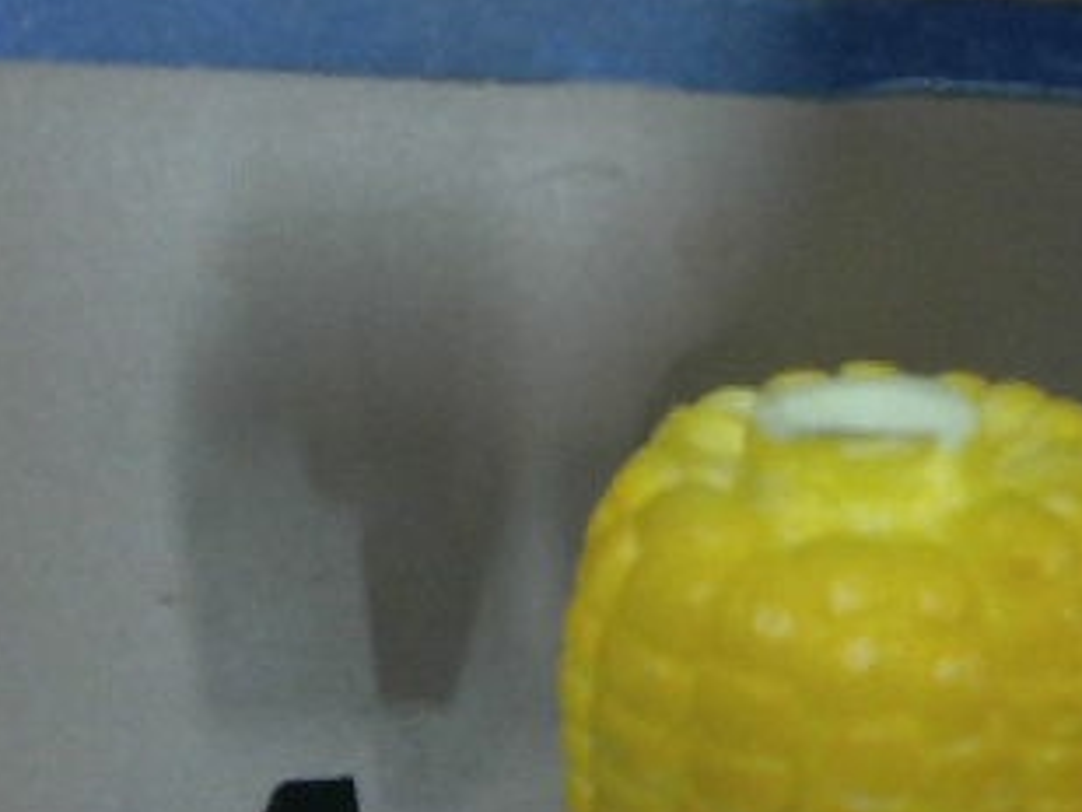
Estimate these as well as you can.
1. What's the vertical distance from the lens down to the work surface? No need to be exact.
14 cm
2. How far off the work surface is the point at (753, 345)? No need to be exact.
0 cm
